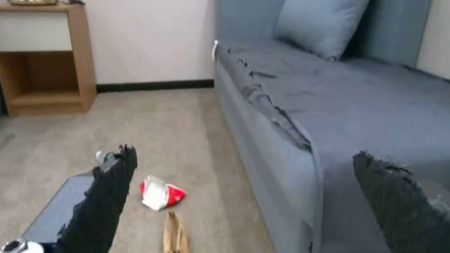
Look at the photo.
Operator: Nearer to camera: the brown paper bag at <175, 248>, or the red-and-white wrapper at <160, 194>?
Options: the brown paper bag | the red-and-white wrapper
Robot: the brown paper bag
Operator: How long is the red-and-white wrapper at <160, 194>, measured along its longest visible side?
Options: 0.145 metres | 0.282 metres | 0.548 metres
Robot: 0.145 metres
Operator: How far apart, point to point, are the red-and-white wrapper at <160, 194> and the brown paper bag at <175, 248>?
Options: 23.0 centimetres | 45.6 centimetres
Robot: 23.0 centimetres
